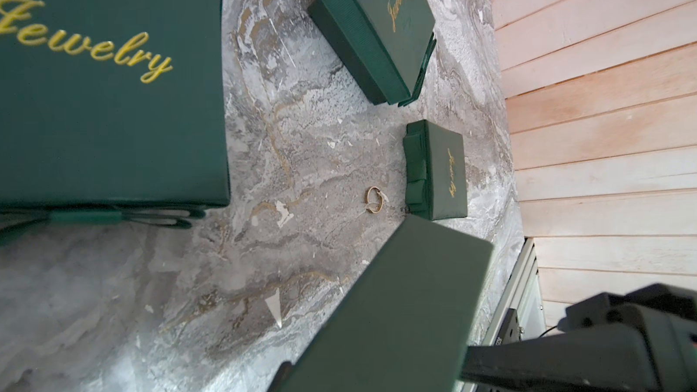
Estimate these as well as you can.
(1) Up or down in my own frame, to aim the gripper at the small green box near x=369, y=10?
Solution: Up
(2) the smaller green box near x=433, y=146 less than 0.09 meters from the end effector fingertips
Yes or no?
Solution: No
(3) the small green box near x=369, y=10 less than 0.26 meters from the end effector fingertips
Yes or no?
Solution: Yes
